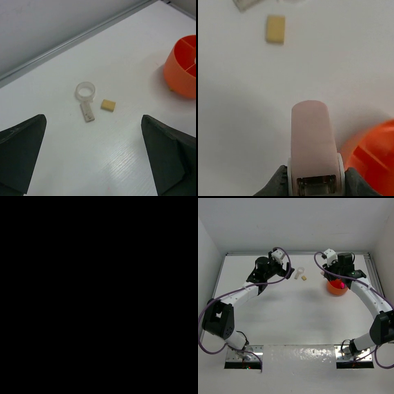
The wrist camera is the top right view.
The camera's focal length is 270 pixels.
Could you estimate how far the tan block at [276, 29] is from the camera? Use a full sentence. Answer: Looking through the camera, the tan block at [276, 29] is about 341 mm away.
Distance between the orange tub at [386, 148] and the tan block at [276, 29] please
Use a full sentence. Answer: The distance of the orange tub at [386, 148] from the tan block at [276, 29] is about 202 mm.
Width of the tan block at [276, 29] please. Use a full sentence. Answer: The estimated width of the tan block at [276, 29] is 23 mm.
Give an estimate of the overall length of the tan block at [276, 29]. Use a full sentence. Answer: The true length of the tan block at [276, 29], not its pixel size, is 36 mm.
